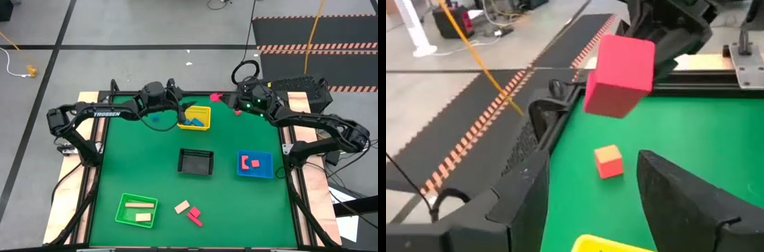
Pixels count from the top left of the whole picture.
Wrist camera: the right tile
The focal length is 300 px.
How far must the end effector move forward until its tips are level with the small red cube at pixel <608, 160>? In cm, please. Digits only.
24.9
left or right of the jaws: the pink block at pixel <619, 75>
right
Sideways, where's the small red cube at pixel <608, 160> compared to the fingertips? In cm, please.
right 4.5
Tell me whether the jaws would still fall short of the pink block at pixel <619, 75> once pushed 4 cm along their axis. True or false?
true
